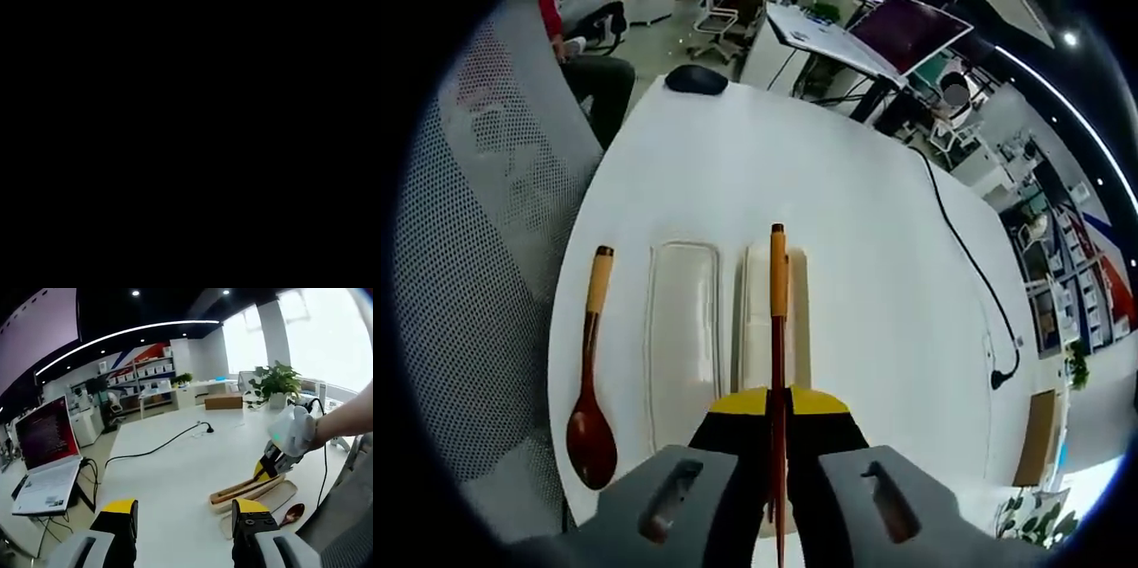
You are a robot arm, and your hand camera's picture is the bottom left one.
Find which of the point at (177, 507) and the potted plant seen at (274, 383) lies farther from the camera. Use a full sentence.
Looking at the point at (177, 507) and the potted plant seen at (274, 383), the one further back is the potted plant seen at (274, 383).
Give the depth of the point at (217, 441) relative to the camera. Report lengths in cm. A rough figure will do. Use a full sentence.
Seen from the camera, the point at (217, 441) lies at a depth of 63 centimetres.
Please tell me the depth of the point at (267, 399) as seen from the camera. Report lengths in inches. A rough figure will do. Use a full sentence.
The point at (267, 399) lies at roughly 37 inches from the camera.
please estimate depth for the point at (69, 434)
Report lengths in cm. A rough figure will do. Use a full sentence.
The estimated depth of the point at (69, 434) from the camera is 39 centimetres.
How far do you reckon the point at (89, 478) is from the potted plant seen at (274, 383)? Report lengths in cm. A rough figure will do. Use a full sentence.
The point at (89, 478) and the potted plant seen at (274, 383) are 269 centimetres apart.
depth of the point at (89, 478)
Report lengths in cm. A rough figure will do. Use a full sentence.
The camera sees the point at (89, 478) at a depth of 184 centimetres.
